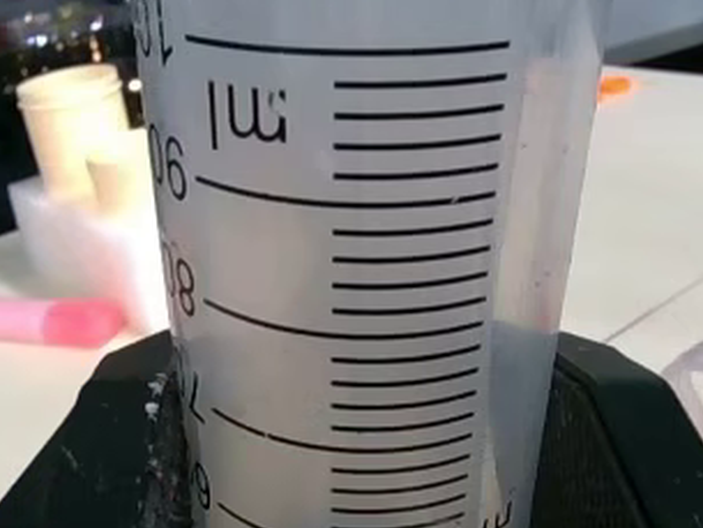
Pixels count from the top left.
- Which object lies further away from the lens, the spot at pixel [247, 91] or the spot at pixel [690, 261]? Format: JSON
- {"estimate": "spot at pixel [690, 261]"}
- What distance is the spot at pixel [291, 261] from the camera at (cm)? Format: JSON
- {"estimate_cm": 6.5}
- How much distance separates the camera from the spot at pixel [250, 270] (cm)? Format: JSON
- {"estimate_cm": 6.6}
- Now find how far the spot at pixel [462, 439] is from the spot at pixel [63, 275]. Answer in cm. Format: JSON
- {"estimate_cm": 45.4}
- Quick one: depth of the spot at pixel [240, 3] (cm)? Format: JSON
- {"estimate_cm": 6.1}
